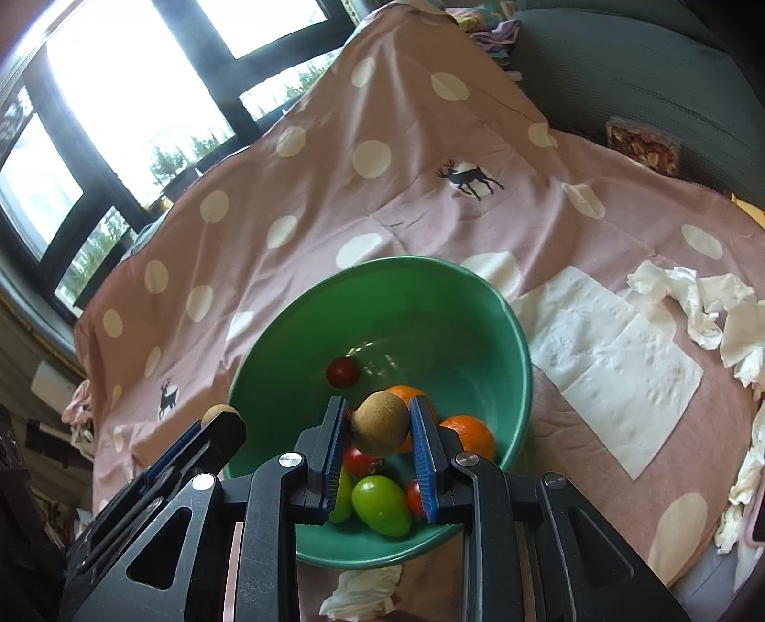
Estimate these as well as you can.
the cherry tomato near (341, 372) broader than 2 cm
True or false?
true
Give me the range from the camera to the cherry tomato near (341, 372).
around 24.9 cm
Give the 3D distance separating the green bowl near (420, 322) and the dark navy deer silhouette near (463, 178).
around 26.8 cm
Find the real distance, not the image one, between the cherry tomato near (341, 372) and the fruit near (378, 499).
around 11.6 cm
